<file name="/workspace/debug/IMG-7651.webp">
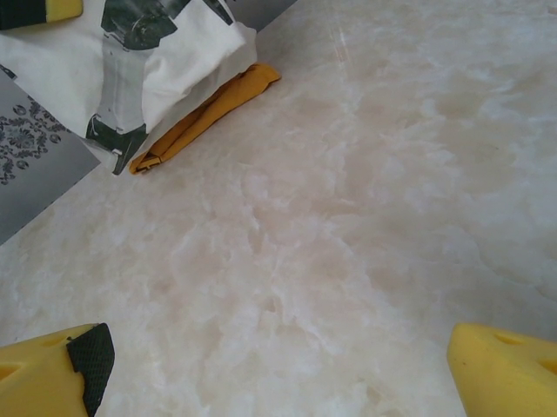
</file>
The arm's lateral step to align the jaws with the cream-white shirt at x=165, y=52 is one hundred ten millimetres left.
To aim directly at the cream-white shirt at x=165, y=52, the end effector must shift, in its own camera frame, up.
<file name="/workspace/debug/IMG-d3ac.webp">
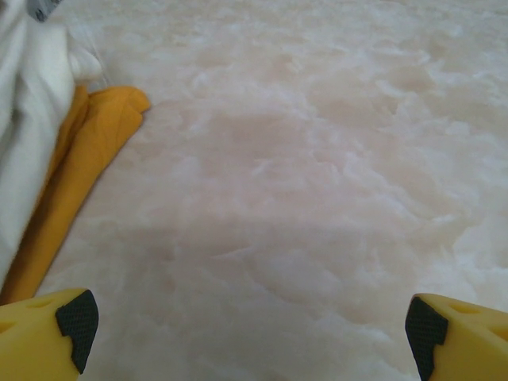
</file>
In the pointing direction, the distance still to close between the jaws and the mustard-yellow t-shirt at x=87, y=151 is one hundred sixteen millimetres.
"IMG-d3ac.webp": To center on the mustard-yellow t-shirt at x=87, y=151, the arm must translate left.
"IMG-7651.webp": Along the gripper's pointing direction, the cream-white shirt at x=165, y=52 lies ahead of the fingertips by two hundred ninety-nine millimetres.
